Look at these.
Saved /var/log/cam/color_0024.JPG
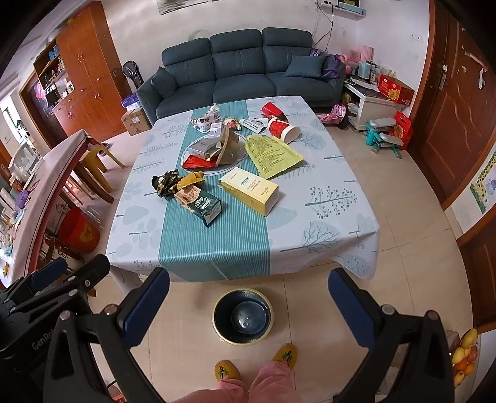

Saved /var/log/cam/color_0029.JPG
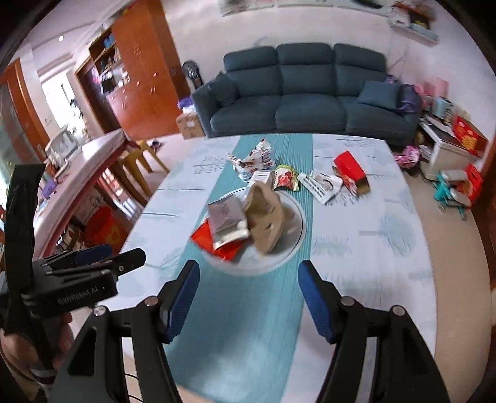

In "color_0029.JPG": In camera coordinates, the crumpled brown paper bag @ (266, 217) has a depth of 0.308 metres.
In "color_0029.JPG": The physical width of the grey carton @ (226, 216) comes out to 0.065 metres.
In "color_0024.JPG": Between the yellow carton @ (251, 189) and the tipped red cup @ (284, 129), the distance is 0.224 metres.
